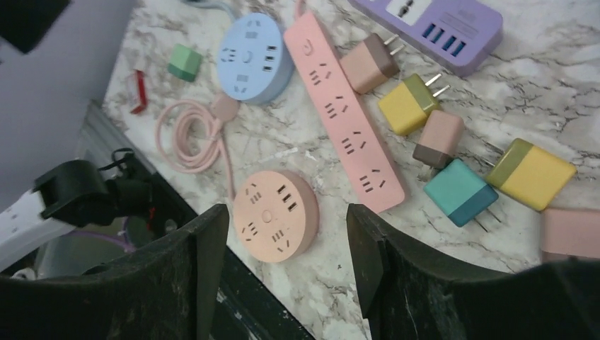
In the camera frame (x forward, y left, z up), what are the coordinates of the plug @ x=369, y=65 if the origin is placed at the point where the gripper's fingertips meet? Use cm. [15.1, -7.3, 12.3]
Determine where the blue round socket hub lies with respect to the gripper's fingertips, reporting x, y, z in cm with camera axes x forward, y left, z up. [22.6, 5.1, 15.0]
